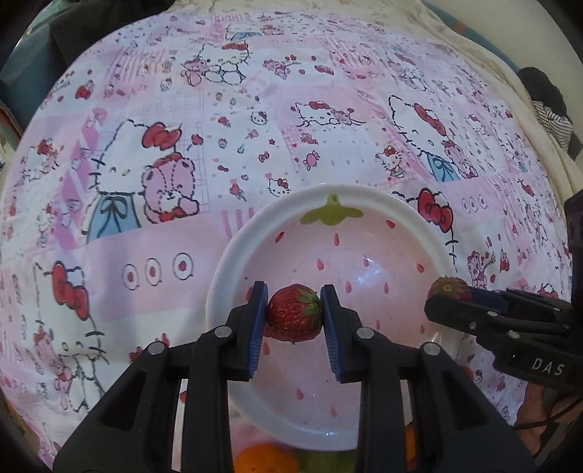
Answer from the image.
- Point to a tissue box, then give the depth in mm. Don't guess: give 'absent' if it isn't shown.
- absent
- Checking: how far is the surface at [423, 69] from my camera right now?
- 316 millimetres
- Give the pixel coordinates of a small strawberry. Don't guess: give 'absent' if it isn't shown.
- [293, 312]
